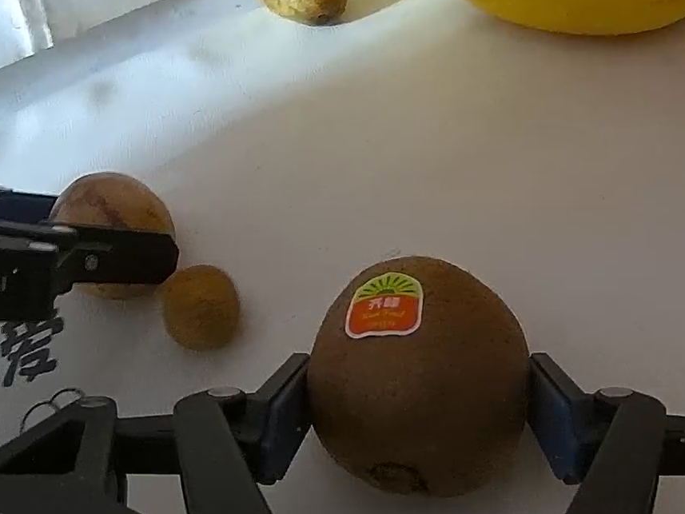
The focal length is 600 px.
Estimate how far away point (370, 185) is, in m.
0.241
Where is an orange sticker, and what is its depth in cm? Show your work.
Location: (384, 305)
Opposite edges: (350, 307), (422, 302)
Size in pixels = sqrt((422 - 350)^2 + (307 - 302)^2) = 72 px
Physical size ≈ 1.6 cm
Depth = focal length * physical size / size in pixels = 600 * 1.6 / 72 = 13.3 cm
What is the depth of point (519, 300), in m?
0.195
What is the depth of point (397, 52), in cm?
31.0
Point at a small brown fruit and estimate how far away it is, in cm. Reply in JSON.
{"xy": [197, 298], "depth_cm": 18.3}
